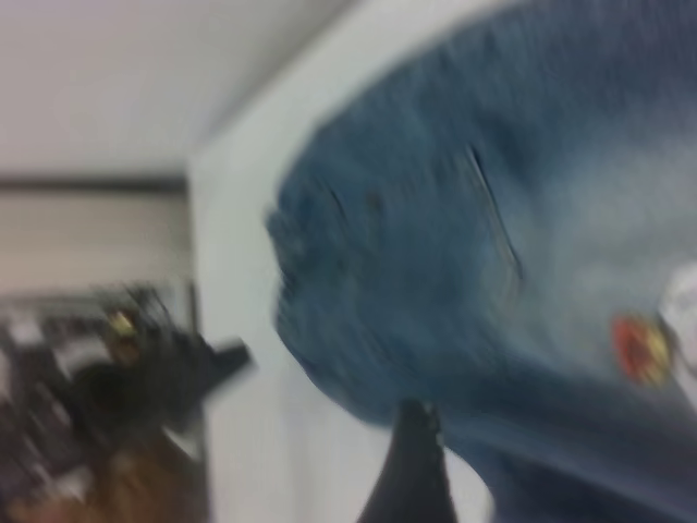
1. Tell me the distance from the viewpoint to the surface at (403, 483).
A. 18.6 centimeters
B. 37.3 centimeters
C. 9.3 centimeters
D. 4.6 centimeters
C
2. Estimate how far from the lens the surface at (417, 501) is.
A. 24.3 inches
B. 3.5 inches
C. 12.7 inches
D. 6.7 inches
B
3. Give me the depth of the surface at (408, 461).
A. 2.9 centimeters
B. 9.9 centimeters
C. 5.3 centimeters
B
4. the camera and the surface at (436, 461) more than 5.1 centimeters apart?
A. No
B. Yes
B
